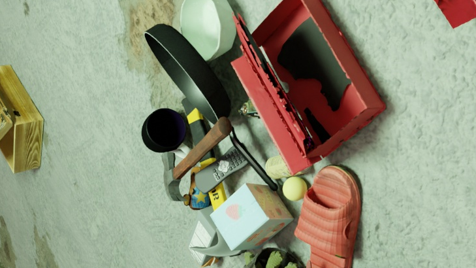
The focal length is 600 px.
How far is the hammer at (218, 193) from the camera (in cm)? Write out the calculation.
Edge pixels: (185, 98), (226, 256)
True span across the view ≈ 31.5 cm
Apparent span = √((226 - 185)² + (256 - 98)²) = 163 px
Distance from the camera = focal length · true span / apparent span = 600 · 31.5 / 163 = 116.0 cm
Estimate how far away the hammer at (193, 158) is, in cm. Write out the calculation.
Edge pixels: (225, 116), (170, 197)
True span across the view ≈ 17.7 cm
Apparent span = √((225 - 170)² + (197 - 116)²) = 98 px
Distance from the camera = focal length · true span / apparent span = 600 · 17.7 / 98 = 108.4 cm
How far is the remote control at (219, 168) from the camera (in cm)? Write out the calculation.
Edge pixels: (196, 186), (241, 154)
True span across the view ≈ 10.3 cm
Apparent span = √((241 - 196)² + (186 - 154)²) = 55 px
Distance from the camera = focal length · true span / apparent span = 600 · 10.3 / 55 = 112.4 cm
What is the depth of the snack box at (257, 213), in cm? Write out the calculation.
Edge pixels: (223, 237), (278, 196)
True span across the view ≈ 12.0 cm
Apparent span = √((278 - 223)² + (237 - 196)²) = 69 px
Distance from the camera = focal length · true span / apparent span = 600 · 12.0 / 69 = 104.3 cm
